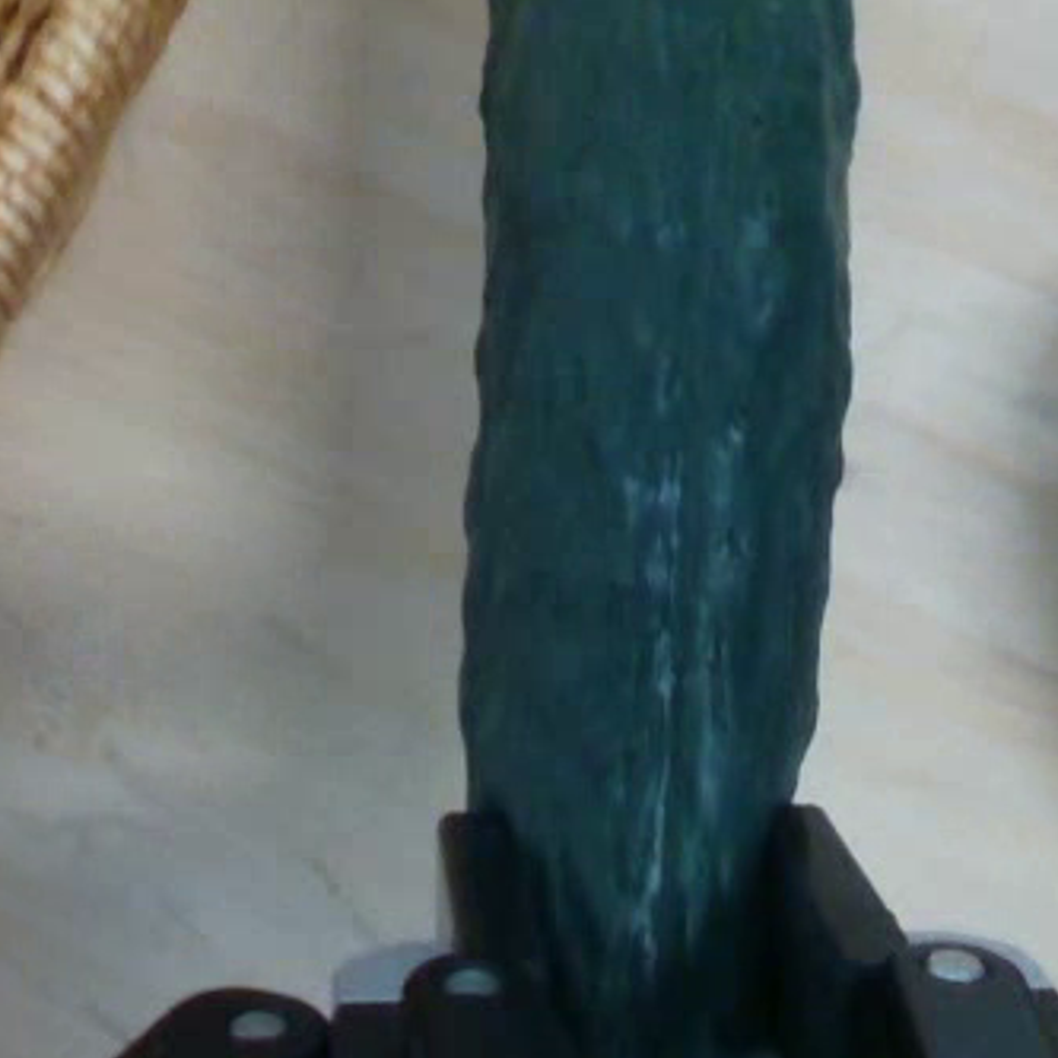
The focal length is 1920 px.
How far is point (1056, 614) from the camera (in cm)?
27.4
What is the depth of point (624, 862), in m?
0.18
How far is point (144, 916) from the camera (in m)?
0.28
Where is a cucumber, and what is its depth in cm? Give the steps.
Location: (662, 551)
Opposite edges: (469, 567), (828, 581)
Size in the image = √((828 - 469)² + (581 - 567)²) = 359 px
Physical size ≈ 3.5 cm
Depth = focal length · physical size / size in the image = 1920 · 3.5 / 359 = 18.7 cm
